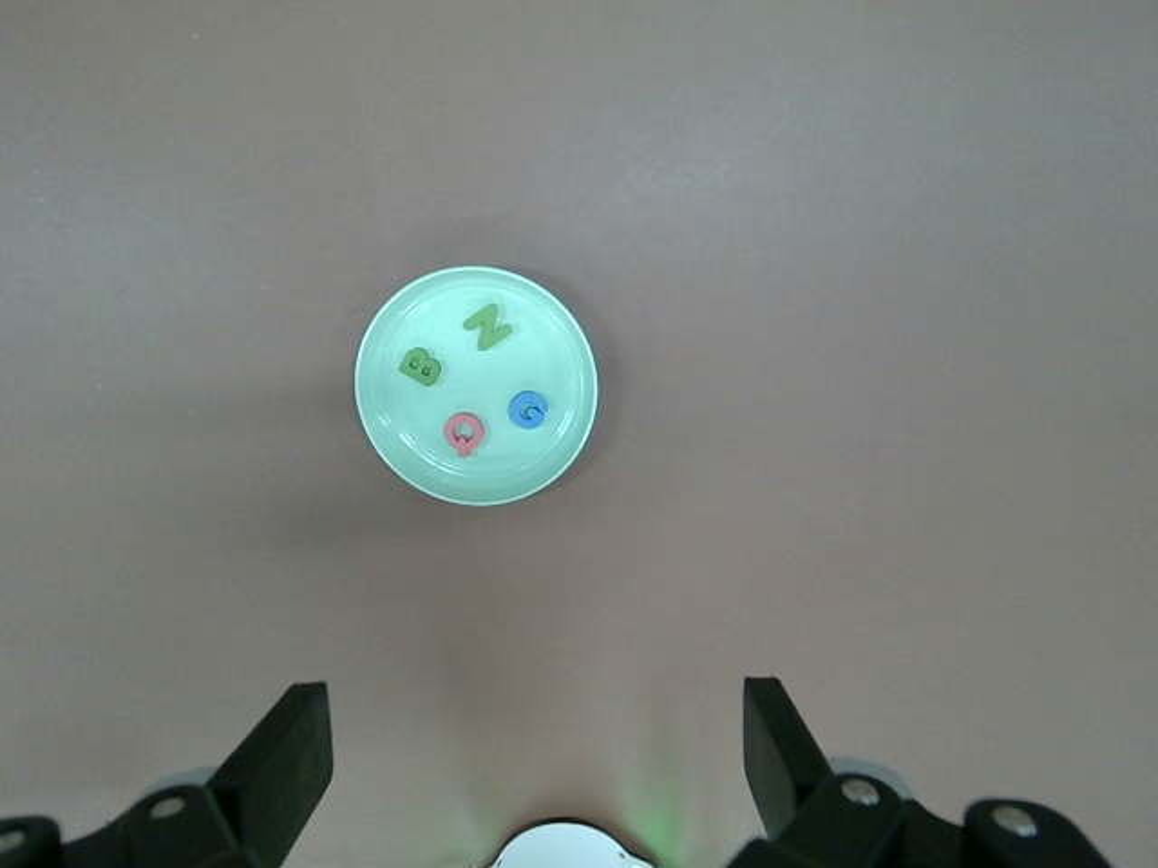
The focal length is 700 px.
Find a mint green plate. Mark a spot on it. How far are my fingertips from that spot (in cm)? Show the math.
Where the fingertips would meet: pixel (537, 691), depth ~ 16.4 cm
Mint green plate: pixel (476, 384), depth ~ 59.1 cm
Ahead = object depth - fingertip depth = 59.1 - 16.4 = 42.7 cm
Right of the fingertips ~ -7.9 cm
Down from the fingertips ~ -10.4 cm
Straight-line distance = sqrt(ahead**2 + right**2 + down**2) = sqrt(42.7**2 + (-7.9)**2 + (-10.4)**2) = 44.7 cm
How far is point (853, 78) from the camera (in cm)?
53.3
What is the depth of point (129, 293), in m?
0.579
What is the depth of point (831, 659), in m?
0.653
